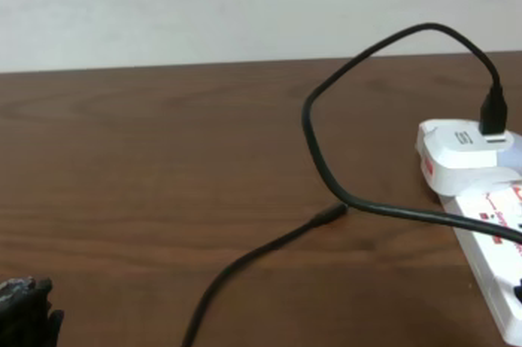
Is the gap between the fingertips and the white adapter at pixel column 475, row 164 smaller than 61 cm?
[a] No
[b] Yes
b

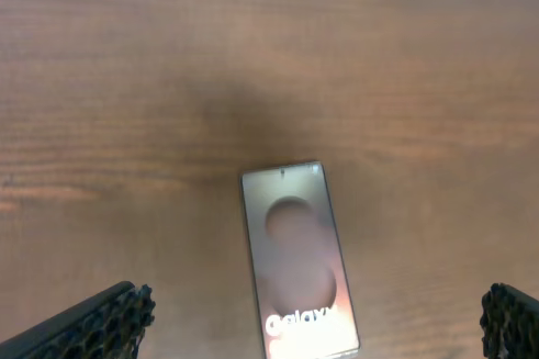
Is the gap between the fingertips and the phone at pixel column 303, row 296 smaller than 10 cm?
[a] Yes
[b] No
b

